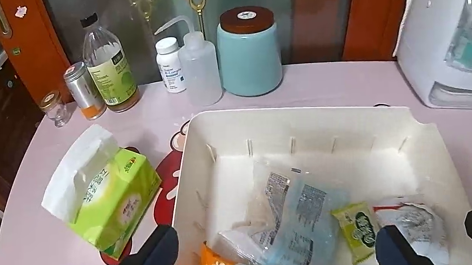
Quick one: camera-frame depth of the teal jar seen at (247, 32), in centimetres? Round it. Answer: Somewhere near 37 centimetres.
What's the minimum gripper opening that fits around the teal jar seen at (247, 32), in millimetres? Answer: Around 101 millimetres, I'd say.
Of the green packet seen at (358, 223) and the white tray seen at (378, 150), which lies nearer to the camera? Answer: Going with the green packet.
